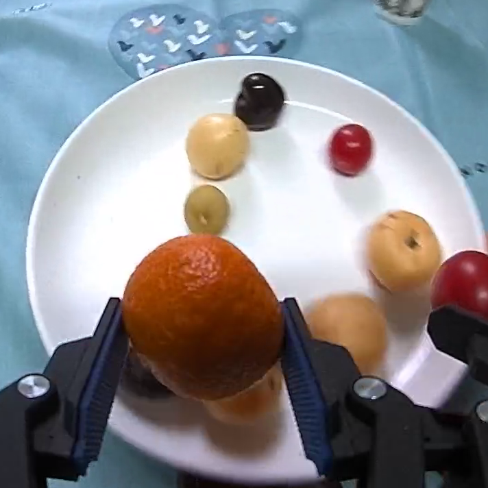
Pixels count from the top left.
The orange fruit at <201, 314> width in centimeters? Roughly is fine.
approx. 4 cm
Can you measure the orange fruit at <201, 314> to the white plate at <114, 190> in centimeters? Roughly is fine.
approx. 17 cm
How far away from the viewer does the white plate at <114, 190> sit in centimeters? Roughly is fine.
approx. 25 cm
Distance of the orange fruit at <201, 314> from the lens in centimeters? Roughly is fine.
approx. 10 cm
